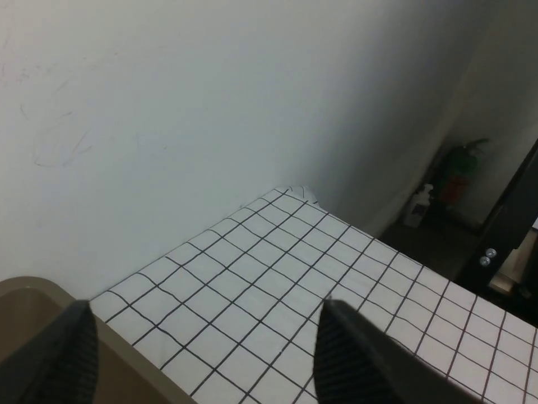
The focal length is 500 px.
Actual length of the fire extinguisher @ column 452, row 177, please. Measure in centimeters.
around 31.8 centimeters
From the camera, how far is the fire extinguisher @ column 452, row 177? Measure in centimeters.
around 218.6 centimeters
